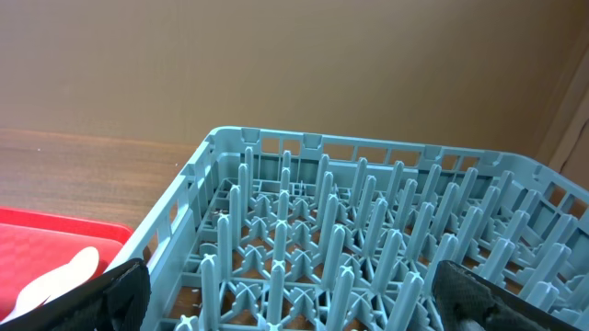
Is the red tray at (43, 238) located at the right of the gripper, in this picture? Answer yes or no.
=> No.
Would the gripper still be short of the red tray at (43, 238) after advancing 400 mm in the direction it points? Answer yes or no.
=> No.
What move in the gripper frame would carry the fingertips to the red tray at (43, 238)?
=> Left 289 mm, down 149 mm, forward 202 mm.
